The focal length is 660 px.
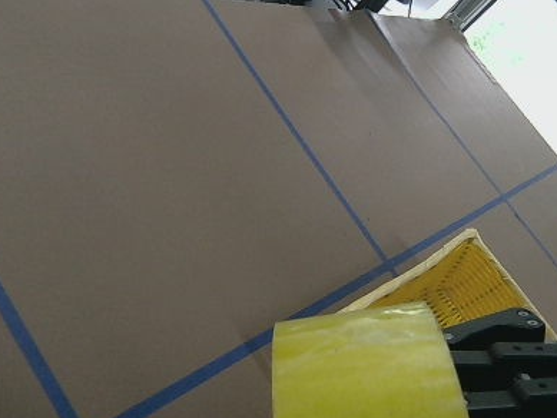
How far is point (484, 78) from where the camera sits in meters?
1.367

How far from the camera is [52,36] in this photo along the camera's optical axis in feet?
2.013

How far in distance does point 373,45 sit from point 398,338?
94.3cm

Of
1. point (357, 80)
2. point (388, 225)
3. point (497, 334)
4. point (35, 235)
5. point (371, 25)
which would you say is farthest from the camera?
point (371, 25)

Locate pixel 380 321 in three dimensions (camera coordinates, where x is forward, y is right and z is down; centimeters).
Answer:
(20.9, 3.2, 3.5)

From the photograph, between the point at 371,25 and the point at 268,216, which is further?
the point at 371,25

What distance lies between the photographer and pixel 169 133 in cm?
63.5

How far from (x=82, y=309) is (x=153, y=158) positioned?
0.174 m

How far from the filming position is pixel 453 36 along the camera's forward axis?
4.562 ft

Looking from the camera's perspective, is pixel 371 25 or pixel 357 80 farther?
pixel 371 25

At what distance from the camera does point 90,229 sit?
517 mm

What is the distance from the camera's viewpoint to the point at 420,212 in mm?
842

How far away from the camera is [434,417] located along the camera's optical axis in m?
0.178

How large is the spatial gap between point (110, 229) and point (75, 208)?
0.031m

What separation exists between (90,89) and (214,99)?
0.144 meters

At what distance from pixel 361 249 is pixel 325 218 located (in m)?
0.053

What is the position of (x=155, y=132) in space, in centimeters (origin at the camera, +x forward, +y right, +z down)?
(62.3, -11.3, -7.1)

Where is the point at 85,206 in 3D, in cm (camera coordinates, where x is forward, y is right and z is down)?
(52.5, -14.6, -0.2)

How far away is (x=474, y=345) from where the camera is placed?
10.50 inches

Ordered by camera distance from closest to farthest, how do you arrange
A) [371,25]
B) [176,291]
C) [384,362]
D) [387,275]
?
[384,362]
[176,291]
[387,275]
[371,25]

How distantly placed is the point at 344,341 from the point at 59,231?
0.346 metres

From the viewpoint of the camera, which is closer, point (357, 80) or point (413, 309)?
point (413, 309)

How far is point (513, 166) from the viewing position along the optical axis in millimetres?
1151
